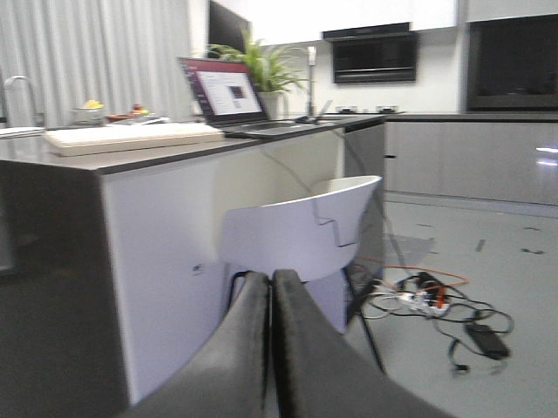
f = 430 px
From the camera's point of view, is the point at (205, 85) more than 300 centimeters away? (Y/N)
N
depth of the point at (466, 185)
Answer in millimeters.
3899 millimeters
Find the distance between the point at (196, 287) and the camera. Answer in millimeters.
1485 millimeters
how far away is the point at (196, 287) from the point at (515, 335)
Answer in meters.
1.421 meters
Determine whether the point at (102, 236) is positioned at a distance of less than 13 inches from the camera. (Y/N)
N
